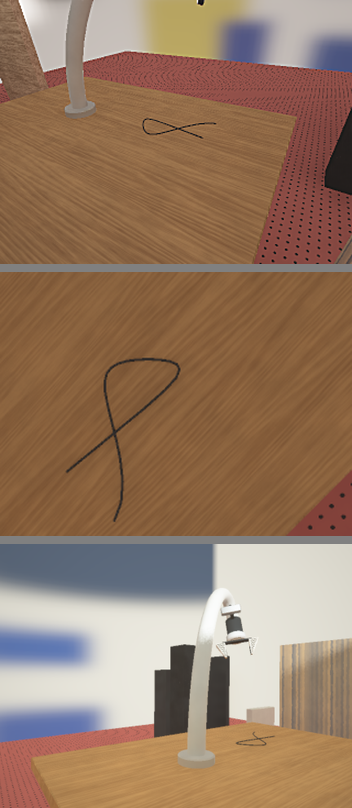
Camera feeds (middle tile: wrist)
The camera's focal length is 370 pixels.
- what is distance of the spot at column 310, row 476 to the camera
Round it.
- 42 centimetres.
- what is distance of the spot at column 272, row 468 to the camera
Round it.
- 42 centimetres.
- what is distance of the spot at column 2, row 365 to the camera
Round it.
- 45 centimetres.
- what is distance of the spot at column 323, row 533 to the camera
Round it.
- 123 centimetres.
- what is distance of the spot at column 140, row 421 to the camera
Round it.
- 43 centimetres.
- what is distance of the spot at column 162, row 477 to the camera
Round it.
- 42 centimetres.
